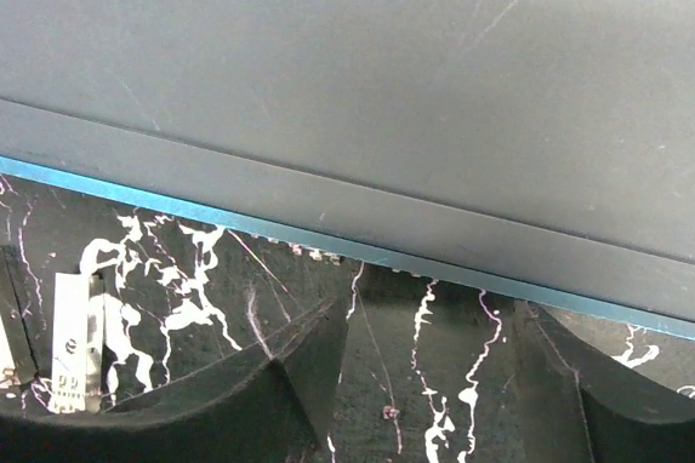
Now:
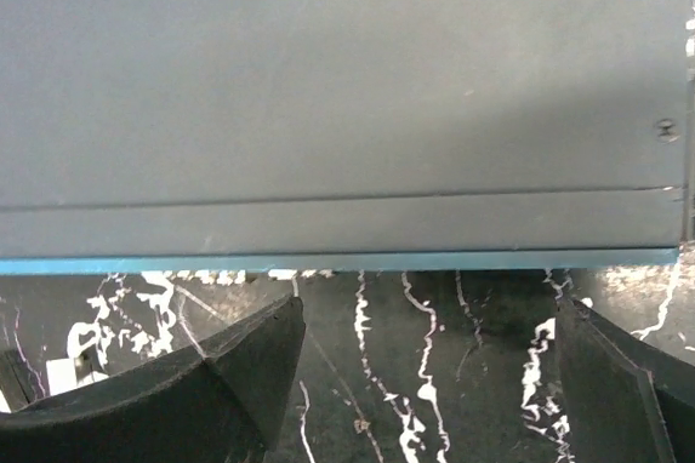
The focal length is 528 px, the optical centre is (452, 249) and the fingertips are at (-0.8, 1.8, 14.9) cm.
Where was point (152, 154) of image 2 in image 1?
[285, 108]
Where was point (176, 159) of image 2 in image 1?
[312, 121]
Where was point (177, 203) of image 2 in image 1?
[302, 168]
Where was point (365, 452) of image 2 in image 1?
[386, 438]
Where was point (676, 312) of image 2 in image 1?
out of view
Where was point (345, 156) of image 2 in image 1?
[503, 173]
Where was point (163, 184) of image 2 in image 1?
[290, 144]
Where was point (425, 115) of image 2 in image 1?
[605, 156]
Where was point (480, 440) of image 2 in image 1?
[506, 451]
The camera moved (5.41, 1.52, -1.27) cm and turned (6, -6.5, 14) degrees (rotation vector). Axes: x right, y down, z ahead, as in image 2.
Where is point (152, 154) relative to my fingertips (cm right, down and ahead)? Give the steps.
Match in image 1: (285, 108)
Lens distortion: small
Without the rotation = (285, 108) rotated by (-6, 6.5, -14) degrees = (330, 204)
Parallax in x = 330 - 152 = 178 px
Pixels from centre = 330 - 452 = -122 px
Depth = (focal length · move right - pixels from centre · move ahead) / parallax = (528 · 5.41 - (-122) · (-1.27)) / 178 = (2856.48 - 154.94) / 178 = 2701.54 / 178 = 15.2 cm
Right of the camera = (x - centre x) · depth / focal length = (152 - 452) · 15.2 / 528 = -8.6 cm
Down from the camera = (y - centre y) · depth / focal length = (154 - 249) · 15.2 / 528 = -2.7 cm
From the fingertips = (right, down, depth) - fingertips = (-8.6, -2.7, 15.2) - (-0.8, 1.8, 14.9) = (-7.8, -4.5, 0.3) cm
If I closed now, would that point be between the fingertips? no
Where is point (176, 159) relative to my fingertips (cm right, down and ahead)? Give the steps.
Match in image 1: (312, 121)
Lens distortion: small
Without the rotation = (312, 121) rotated by (-6, 6.5, -14) degrees = (357, 209)
Parallax in x = 357 - 176 = 181 px
Pixels from centre = 357 - 452 = -95 px
Depth = (focal length · move right - pixels from centre · move ahead) / parallax = (528 · 5.41 - (-95) · (-1.27)) / 181 = (2856.48 - 120.65) / 181 = 2735.83 / 181 = 15.1 cm
Right of the camera = (x - centre x) · depth / focal length = (176 - 452) · 15.1 / 528 = -7.9 cm
Down from the camera = (y - centre y) · depth / focal length = (159 - 249) · 15.1 / 528 = -2.6 cm
From the fingertips = (right, down, depth) - fingertips = (-7.9, -2.6, 15.1) - (-0.8, 1.8, 14.9) = (-7.1, -4.4, 0.2) cm
If I closed now, would that point be between the fingertips? no
